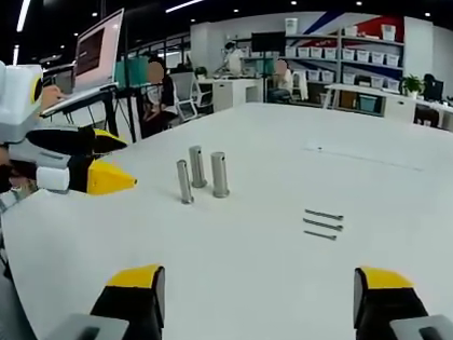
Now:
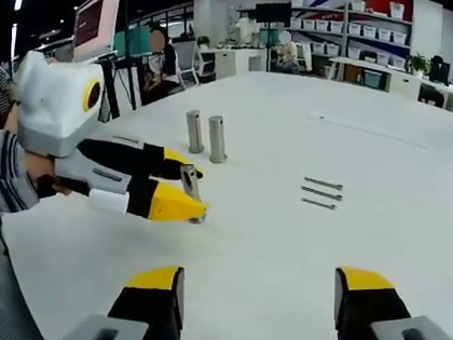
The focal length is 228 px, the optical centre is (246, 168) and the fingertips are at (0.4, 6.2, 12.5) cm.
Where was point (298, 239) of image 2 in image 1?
[301, 269]
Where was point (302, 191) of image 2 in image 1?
[304, 223]
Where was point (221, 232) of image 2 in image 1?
[225, 264]
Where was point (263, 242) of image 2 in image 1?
[267, 273]
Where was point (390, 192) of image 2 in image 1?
[390, 218]
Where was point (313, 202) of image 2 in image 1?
[314, 234]
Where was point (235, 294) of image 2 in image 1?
[240, 320]
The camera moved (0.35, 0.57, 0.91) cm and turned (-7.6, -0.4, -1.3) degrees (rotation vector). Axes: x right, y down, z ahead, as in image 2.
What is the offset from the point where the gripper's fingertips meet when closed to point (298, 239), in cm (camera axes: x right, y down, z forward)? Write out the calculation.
Same point in image 1: (301, 269)
Lens distortion: too large to triangulate
Depth by eye ~ 20.5 cm
Right of the camera ~ 4.9 cm
Down from the camera ~ 6.7 cm
From the fingertips = (right, down, depth) - fingertips = (4.9, 6.7, 20.5) - (0.4, 6.2, 12.5) = (4.5, 0.5, 8.0) cm
Between the fingers? no
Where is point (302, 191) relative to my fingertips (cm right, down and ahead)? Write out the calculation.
Same point in image 1: (304, 223)
Lens distortion: small
Corrected for the turn = (304, 223) rotated by (7.6, 0.4, 1.3) degrees = (303, 193)
Shift in y = 193 - 191 = 2 px, too small to triangulate
Depth by eye ~ 26.7 cm
Right of the camera = (x - centre x) * depth / focal length = (302 - 246) * 26.7 / 228 = 6.6 cm
Down from the camera = (y - centre y) * depth / focal length = (191 - 168) * 26.7 / 228 = 2.7 cm
From the fingertips = (right, down, depth) - fingertips = (6.6, 2.7, 26.7) - (0.4, 6.2, 12.5) = (6.2, -3.5, 14.2) cm
Between the fingers? no
